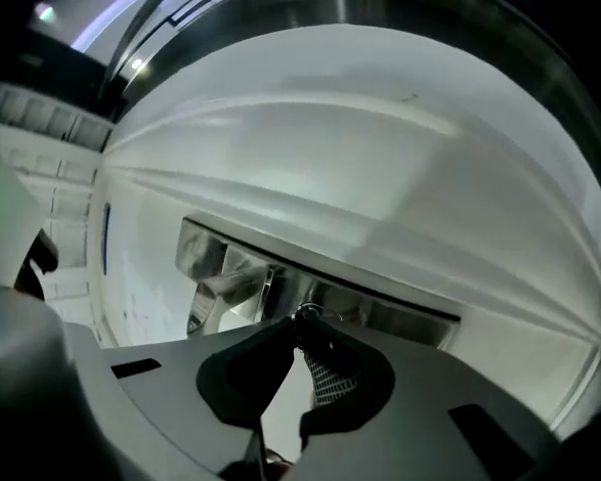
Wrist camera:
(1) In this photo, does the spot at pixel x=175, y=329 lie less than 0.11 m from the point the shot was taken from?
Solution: No
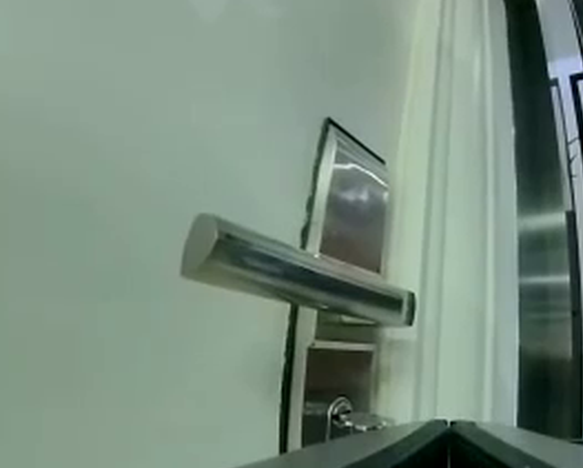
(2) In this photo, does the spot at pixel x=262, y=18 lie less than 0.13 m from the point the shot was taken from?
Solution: No
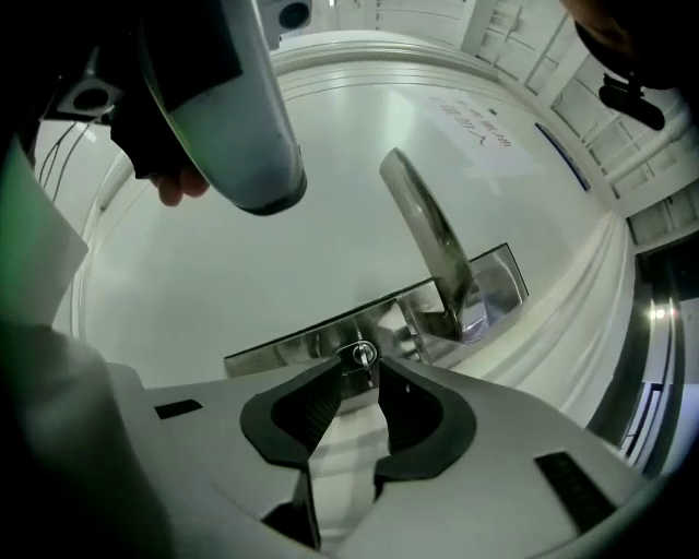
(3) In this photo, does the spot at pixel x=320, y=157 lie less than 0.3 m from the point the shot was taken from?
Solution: Yes
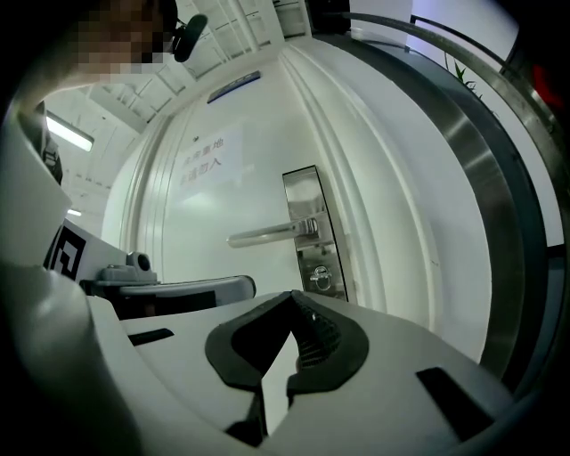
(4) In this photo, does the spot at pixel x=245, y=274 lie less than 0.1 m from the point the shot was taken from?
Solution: No
